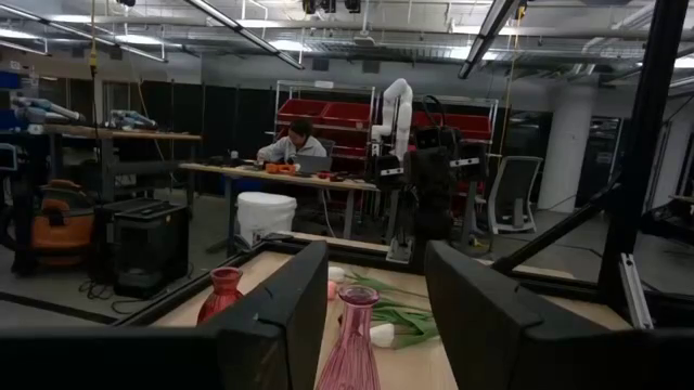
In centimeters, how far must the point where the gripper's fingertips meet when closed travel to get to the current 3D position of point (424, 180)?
48.5

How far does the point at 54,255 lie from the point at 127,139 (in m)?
1.40

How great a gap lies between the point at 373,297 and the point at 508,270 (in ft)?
1.73

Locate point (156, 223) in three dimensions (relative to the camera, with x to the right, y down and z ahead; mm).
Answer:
(-1196, 160, 2170)

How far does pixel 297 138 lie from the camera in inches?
129.73

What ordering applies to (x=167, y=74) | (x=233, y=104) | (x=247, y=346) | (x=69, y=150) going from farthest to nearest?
(x=167, y=74) → (x=233, y=104) → (x=69, y=150) → (x=247, y=346)

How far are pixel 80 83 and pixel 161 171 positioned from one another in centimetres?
201.0

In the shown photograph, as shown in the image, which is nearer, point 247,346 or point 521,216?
point 247,346

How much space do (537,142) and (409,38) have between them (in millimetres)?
2128

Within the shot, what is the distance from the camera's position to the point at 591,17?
3.54 m

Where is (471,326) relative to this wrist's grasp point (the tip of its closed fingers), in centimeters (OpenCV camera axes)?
(1.7, 0.9, -3.3)

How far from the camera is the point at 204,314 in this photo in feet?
1.28

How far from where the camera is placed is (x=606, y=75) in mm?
4387

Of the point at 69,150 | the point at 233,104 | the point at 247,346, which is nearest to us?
the point at 247,346

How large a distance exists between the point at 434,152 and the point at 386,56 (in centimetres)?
448.2

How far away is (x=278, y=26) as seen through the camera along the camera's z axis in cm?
407.7

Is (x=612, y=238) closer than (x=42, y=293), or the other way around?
(x=612, y=238)

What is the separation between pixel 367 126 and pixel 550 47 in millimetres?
2423

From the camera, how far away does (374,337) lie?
48.1cm

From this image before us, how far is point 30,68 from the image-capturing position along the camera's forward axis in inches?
169.25

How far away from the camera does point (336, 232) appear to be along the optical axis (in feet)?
11.08

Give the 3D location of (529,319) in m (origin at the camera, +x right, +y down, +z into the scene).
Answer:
(0.032, 0.021, 0.061)

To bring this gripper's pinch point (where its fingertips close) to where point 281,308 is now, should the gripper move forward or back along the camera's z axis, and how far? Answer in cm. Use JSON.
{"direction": "back", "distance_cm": 4.5}

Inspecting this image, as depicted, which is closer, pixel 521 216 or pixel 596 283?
pixel 596 283

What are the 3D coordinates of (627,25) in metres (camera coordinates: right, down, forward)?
(2.750, -1.708, 3.437)

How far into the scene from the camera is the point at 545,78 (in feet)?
14.72

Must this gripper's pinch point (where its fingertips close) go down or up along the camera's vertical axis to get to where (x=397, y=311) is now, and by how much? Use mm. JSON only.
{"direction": "down", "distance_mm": 163}
